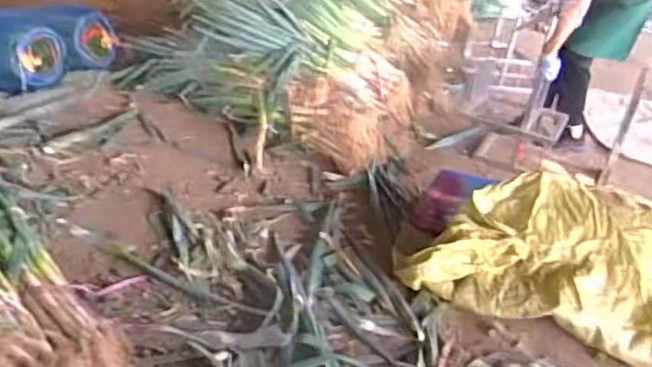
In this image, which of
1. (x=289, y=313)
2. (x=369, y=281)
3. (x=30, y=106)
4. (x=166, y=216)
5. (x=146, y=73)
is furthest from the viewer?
(x=146, y=73)

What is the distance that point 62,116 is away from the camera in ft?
8.041

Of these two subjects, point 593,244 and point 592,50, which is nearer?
point 593,244

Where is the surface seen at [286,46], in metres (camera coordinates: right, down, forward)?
(-0.169, -0.594, 2.511)

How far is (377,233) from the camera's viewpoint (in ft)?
6.317

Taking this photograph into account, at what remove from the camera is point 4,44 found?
2482mm

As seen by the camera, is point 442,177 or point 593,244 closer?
point 593,244

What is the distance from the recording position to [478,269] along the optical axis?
1.596m

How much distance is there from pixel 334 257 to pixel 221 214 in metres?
0.442

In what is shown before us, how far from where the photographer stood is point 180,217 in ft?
6.182

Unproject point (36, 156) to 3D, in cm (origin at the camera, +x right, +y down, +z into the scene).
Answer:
(-104.2, -9.8, 208.5)

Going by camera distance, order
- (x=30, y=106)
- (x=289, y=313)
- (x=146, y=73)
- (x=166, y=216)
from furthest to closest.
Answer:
(x=146, y=73) > (x=30, y=106) > (x=166, y=216) > (x=289, y=313)

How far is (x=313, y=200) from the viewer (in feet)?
6.932

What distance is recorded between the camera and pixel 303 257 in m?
1.755

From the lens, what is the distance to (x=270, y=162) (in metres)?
2.367

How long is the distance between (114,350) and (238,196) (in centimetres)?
89.2

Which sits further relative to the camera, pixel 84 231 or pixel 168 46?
pixel 168 46

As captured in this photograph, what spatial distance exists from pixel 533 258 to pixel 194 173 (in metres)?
1.241

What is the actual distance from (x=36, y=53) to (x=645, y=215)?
2410 millimetres

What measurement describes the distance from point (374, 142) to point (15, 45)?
1584 mm

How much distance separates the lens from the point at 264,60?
8.312ft

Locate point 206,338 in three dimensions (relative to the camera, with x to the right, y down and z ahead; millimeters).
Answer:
(-287, 373, 1378)

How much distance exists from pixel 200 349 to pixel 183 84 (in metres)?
1.599
